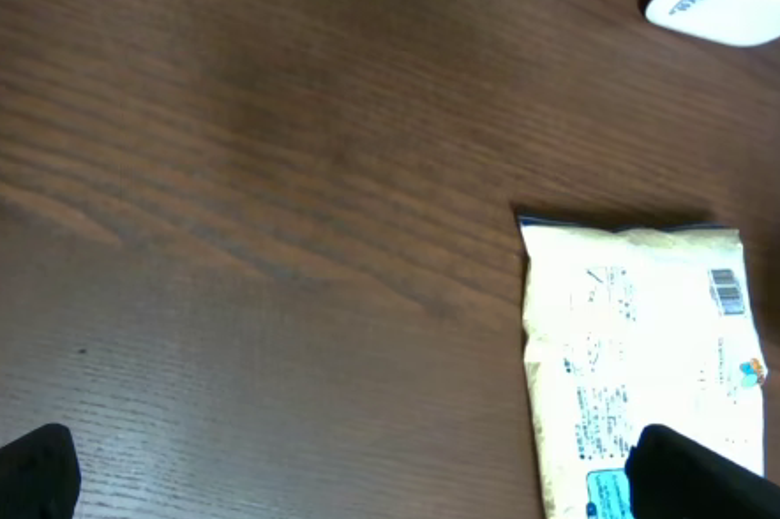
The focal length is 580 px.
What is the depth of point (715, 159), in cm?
35.3
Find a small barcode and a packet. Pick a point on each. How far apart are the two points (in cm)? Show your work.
Small barcode: pixel (726, 285), depth ≈ 29.8 cm
Packet: pixel (645, 355), depth ≈ 29.9 cm
Offset across the image ≈ 5.6 cm
Depth offset = 29.9 - 29.8 = 0.1 cm
Straight-line distance = √(offset across the image² + depth offset²) = √(5.6² + 0.1²) = 5.6 cm
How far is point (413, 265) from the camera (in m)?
0.31
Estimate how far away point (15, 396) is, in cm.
27.3
